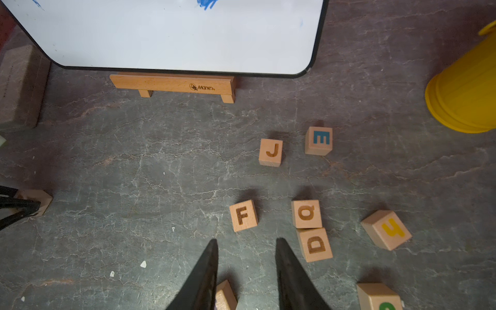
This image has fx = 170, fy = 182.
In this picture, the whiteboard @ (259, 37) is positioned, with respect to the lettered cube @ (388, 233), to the left.
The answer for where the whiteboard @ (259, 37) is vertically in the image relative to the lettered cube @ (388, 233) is up.
